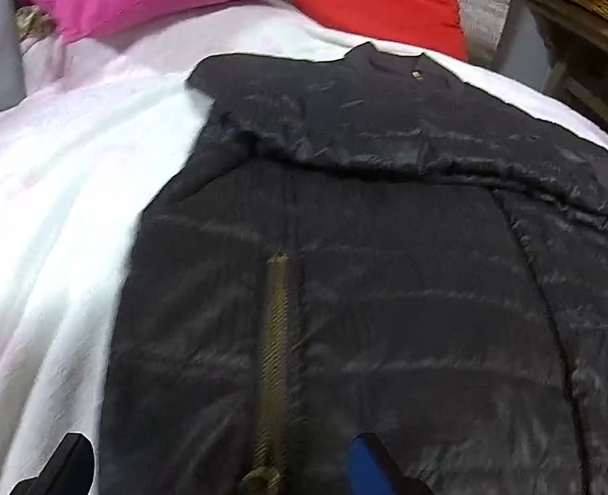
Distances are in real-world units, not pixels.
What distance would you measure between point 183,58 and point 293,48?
0.161 m

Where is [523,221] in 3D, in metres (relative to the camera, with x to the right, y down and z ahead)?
(0.172, -0.028, 0.286)

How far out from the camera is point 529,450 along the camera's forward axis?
0.143m

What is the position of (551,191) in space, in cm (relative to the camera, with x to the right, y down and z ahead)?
(21.8, -5.9, 31.0)

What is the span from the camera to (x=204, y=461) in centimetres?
13.1

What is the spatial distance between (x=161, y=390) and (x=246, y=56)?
0.355 m

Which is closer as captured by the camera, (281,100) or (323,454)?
(323,454)

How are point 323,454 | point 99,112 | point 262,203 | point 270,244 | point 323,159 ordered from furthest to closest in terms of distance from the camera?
point 99,112
point 323,159
point 262,203
point 270,244
point 323,454

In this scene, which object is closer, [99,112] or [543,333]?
[543,333]

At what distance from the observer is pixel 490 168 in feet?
0.984

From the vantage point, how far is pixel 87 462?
0.085 metres

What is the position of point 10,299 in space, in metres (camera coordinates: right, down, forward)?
(-0.165, 0.023, 0.188)

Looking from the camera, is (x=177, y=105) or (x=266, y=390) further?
(x=177, y=105)

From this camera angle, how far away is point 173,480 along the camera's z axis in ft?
0.411

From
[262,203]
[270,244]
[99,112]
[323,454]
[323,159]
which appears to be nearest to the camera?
[323,454]

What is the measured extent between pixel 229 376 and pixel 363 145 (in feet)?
0.661

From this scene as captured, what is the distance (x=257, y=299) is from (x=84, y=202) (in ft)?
0.521

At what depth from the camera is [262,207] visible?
238 millimetres

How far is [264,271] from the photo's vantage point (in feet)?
0.653

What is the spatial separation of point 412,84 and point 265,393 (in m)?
0.345

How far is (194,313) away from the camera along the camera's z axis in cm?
17.5

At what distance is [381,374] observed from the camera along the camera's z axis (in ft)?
0.534

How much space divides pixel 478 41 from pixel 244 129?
1042mm
